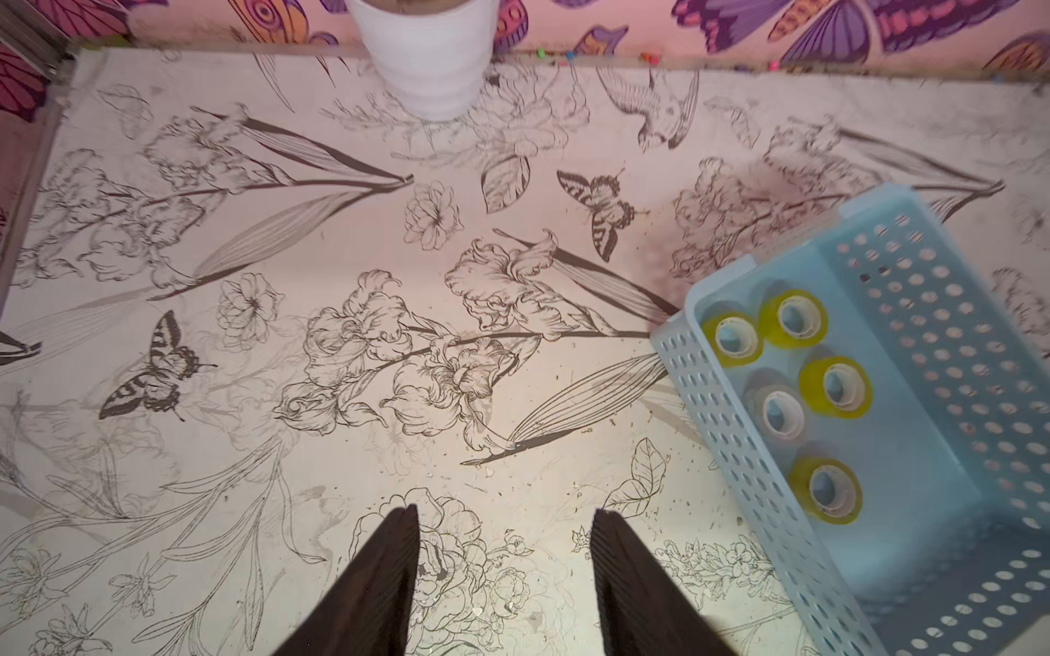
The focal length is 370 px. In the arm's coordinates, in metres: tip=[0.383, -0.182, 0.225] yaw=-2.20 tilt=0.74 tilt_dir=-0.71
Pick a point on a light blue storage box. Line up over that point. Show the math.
Light blue storage box: pixel (931, 577)
Spot straight below the gripper: (490, 462)
Error right in the picture ≈ 0.353 m
Error up in the picture ≈ -0.086 m
Picture right, in the arm's axes = (cos(yaw), sin(yaw)) = (cos(-2.20), sin(-2.20)) = (-0.589, -0.808)
Picture up, in the arm's axes = (-sin(yaw), cos(yaw)) = (0.808, -0.589)
Move = error right × picture right + error up × picture up = 0.353 × (-0.589, -0.808) + (-0.086) × (0.808, -0.589) = (-0.277, -0.235) m
New position = tip + move = (0.383, -0.182) + (-0.277, -0.235) = (0.106, -0.417) m
Length of the move = √((-0.277)² + (-0.235)²) = 0.363 m
Lined up before moving (within 0.02 m)? 0.363 ≥ 0.02, so no
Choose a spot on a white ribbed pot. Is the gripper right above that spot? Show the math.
White ribbed pot: pixel (432, 51)
Spot straight below the gripper: (490, 462)
Error right in the picture ≈ -0.047 m
Error up in the picture ≈ 0.284 m
Picture right, in the arm's axes = (cos(yaw), sin(yaw)) = (cos(-2.20), sin(-2.20)) = (-0.589, -0.808)
Picture up, in the arm's axes = (-sin(yaw), cos(yaw)) = (0.808, -0.589)
Move = error right × picture right + error up × picture up = -0.047 × (-0.589, -0.808) + 0.284 × (0.808, -0.589) = (0.257, -0.129) m
New position = tip + move = (0.383, -0.182) + (0.257, -0.129) = (0.640, -0.311) m
Length of the move = √(0.257² + (-0.129)²) = 0.288 m
Lined up (within 0.02 m)? 0.288 ≥ 0.02, so no
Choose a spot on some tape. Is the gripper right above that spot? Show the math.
Tape: pixel (833, 379)
Spot straight below the gripper: (490, 462)
Error right in the picture ≈ 0.304 m
Error up in the picture ≈ 0.062 m
Picture right, in the arm's axes = (cos(yaw), sin(yaw)) = (cos(-2.20), sin(-2.20)) = (-0.589, -0.808)
Picture up, in the arm's axes = (-sin(yaw), cos(yaw)) = (0.808, -0.589)
Move = error right × picture right + error up × picture up = 0.304 × (-0.589, -0.808) + 0.062 × (0.808, -0.589) = (-0.129, -0.282) m
New position = tip + move = (0.383, -0.182) + (-0.129, -0.282) = (0.254, -0.464) m
Length of the move = √((-0.129)² + (-0.282)²) = 0.310 m
Lined up (within 0.02 m)? 0.310 ≥ 0.02, so no
